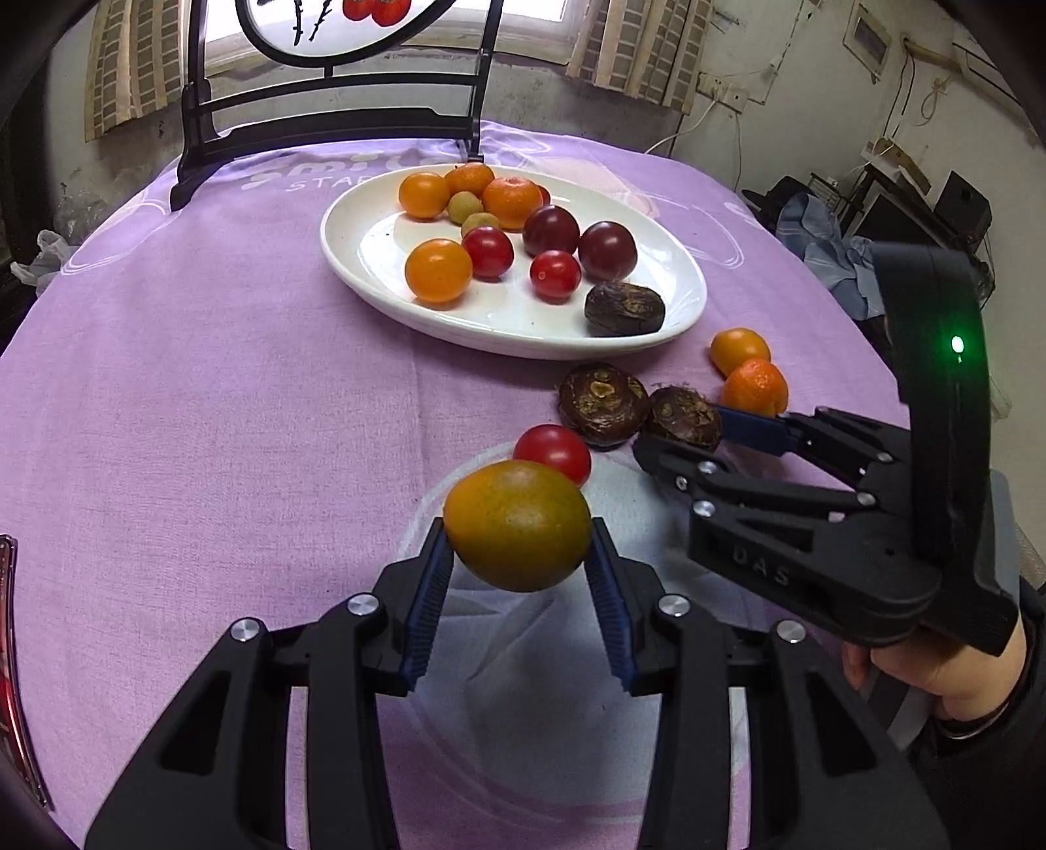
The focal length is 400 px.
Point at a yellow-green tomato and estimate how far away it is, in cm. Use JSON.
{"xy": [517, 524], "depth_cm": 9.8}
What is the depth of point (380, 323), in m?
0.202
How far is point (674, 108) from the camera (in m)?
0.702
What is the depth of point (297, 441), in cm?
15.4
